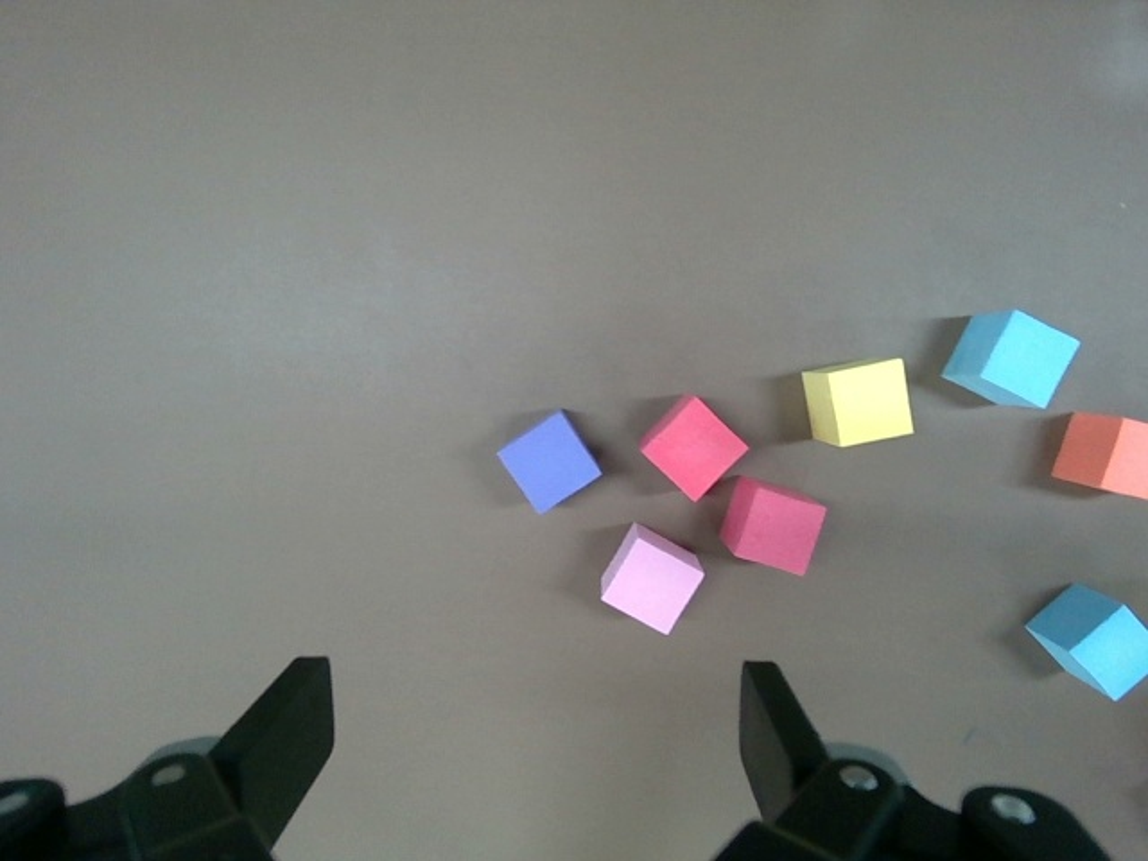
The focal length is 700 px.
To reach the orange block located at (1102, 456), the light blue block located at (547, 461) would have to move horizontally in the image, toward the right.
For the pink block located at (652, 578) versus the light blue cube located at (1010, 357) in the camera frame, the vertical direction is down.
The light blue cube located at (1010, 357), compared to the pink block located at (652, 578), appears on the right side in the image.
